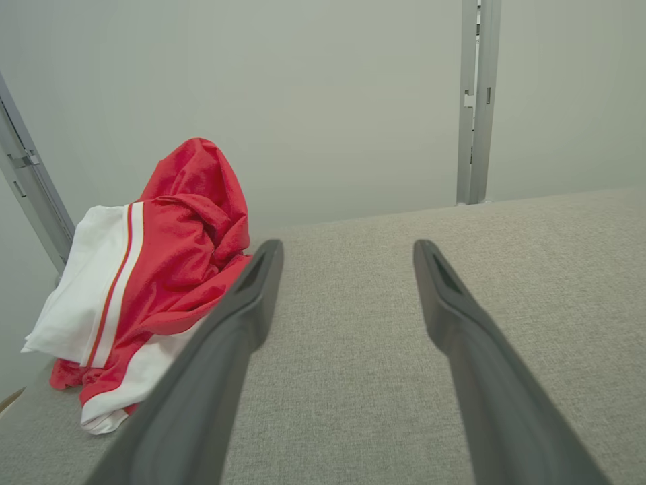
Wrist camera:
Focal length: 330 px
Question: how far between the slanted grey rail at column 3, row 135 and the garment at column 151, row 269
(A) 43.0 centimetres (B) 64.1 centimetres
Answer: B

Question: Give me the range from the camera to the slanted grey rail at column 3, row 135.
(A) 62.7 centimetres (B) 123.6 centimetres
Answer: A

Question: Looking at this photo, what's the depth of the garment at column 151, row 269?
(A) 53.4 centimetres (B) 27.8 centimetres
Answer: B

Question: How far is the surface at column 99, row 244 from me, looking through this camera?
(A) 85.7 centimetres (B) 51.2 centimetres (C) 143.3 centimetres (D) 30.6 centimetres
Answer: D

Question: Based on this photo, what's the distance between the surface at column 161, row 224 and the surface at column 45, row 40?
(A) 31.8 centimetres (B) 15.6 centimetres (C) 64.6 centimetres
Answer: C

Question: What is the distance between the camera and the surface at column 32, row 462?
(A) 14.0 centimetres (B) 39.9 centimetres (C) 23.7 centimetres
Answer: C

